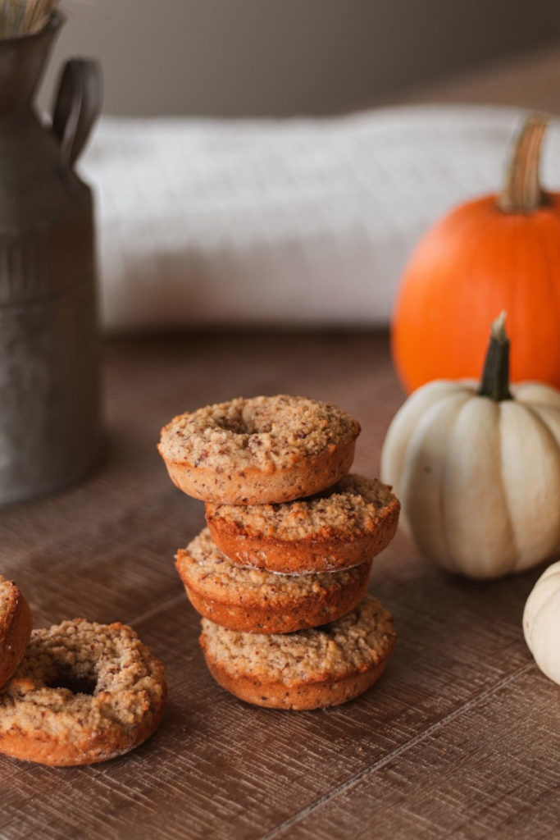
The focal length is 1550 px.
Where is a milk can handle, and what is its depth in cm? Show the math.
Location: (76, 106)
Opposite edges: (66, 167), (84, 59)
Size in pixels = √((84 − 66)² + (167 − 59)²) = 109 px
True size ≈ 5.4 cm
Depth = focal length × true size ÷ size in pixels = 1550 × 5.4 ÷ 109 = 76.8 cm
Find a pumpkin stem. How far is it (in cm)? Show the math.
Location: (525, 171)
Opposite edges: (518, 212), (534, 114)
Size in pixels = √((534 − 518)² + (212 − 114)²) = 99 px
True size ≈ 5.2 cm
Depth = focal length × true size ÷ size in pixels = 1550 × 5.2 ÷ 99 = 81.4 cm
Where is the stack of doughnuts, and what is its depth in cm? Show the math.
Location: (284, 549)
Opposite edges: (253, 397), (316, 707)
Size in pixels = √((316 − 253)² + (707 − 397)²) = 316 px
True size ≈ 12.3 cm
Depth = focal length × true size ÷ size in pixels = 1550 × 12.3 ÷ 316 = 60.3 cm
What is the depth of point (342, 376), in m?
0.914
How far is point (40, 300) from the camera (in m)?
0.753
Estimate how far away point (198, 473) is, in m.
0.591
